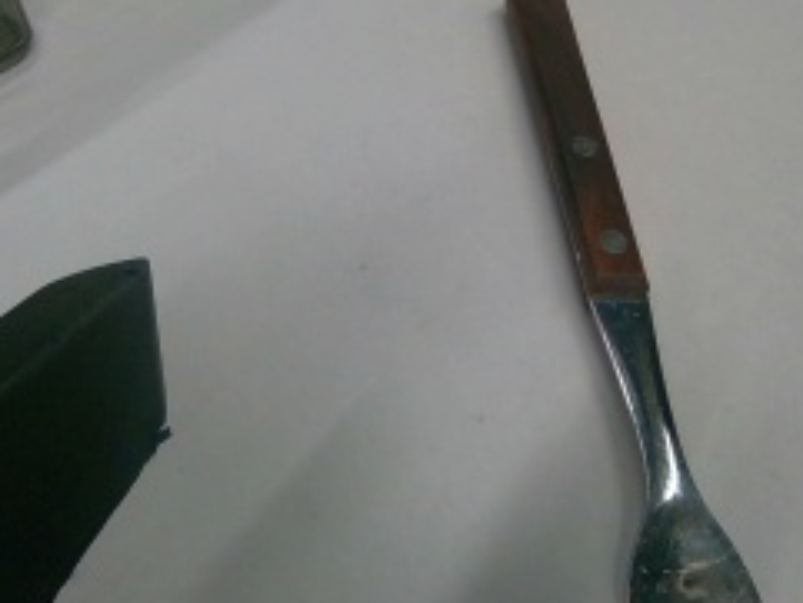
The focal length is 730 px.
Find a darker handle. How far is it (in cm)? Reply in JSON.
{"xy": [568, 108], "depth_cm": 17.1}
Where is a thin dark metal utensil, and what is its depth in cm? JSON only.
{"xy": [694, 598], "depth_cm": 11.7}
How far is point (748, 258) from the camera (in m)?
0.166
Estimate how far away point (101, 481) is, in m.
0.076
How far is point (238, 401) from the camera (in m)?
0.132
